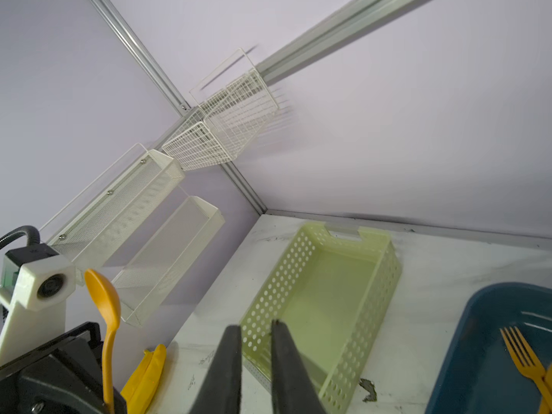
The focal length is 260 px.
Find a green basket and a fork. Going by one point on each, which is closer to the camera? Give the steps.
Green basket: at (327, 289), depth ≈ 53.0 cm
Fork: at (527, 363), depth ≈ 29.5 cm
Compare the depths: 29.5 < 53.0
Closer: fork
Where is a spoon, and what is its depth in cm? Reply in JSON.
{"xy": [102, 290], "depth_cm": 17.5}
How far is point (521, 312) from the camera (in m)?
0.312
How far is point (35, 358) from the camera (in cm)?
20.4
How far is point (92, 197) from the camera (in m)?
0.668
